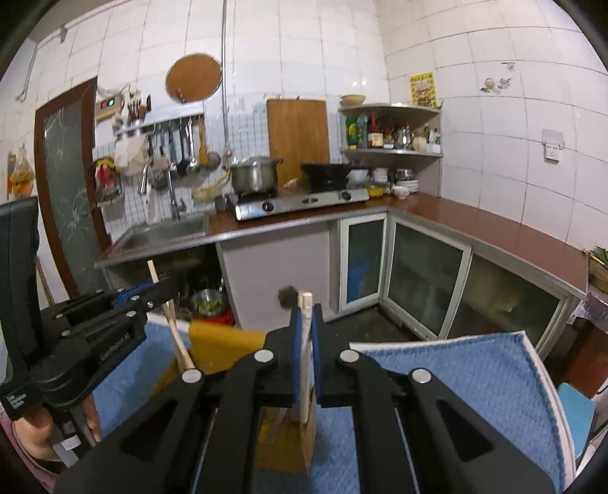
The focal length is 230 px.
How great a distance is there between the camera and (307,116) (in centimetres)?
142.1

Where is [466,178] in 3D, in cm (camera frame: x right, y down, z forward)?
(105.6, -46.9, 121.0)

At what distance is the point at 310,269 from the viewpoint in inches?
49.63

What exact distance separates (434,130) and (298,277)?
53.38 inches

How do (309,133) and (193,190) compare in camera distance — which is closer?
(193,190)

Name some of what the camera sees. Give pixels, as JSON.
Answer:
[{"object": "pale chopstick", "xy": [305, 361]}]

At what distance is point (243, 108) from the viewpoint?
1.262m

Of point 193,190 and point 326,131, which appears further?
point 326,131

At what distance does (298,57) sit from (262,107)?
1.618ft

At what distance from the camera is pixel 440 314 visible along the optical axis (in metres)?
1.008

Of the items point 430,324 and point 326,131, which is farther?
point 326,131

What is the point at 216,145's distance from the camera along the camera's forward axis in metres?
1.277

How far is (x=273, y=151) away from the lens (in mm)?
1422

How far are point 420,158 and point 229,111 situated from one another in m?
1.386

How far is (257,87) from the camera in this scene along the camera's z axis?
1242mm

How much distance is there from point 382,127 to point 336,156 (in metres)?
0.409

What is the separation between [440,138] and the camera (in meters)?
1.293

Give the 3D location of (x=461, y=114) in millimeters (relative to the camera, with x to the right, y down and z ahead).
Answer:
(1016, -877, 1073)
